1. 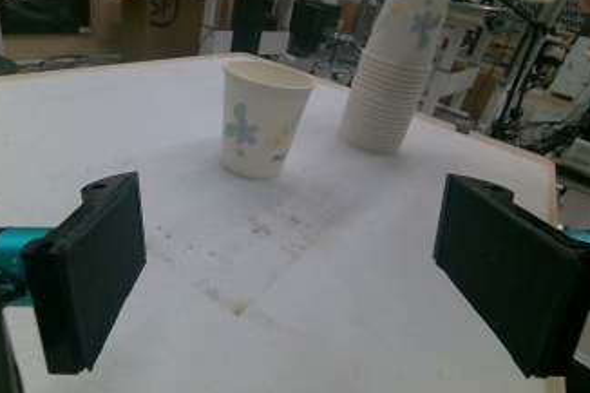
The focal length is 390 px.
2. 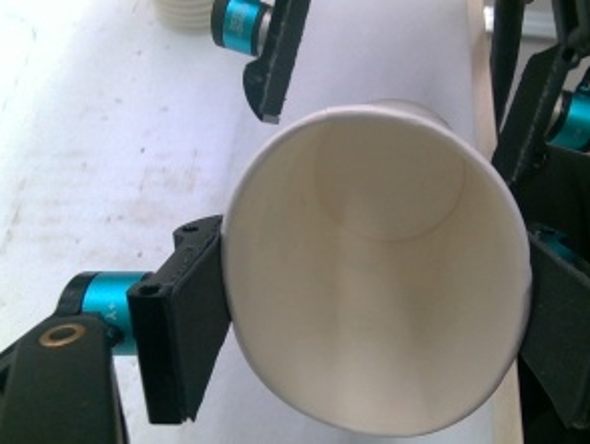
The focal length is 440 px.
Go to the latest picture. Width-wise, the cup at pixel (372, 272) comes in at 6.5 centimeters.
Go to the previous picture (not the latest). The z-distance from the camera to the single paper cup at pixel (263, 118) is 29.0 centimeters.
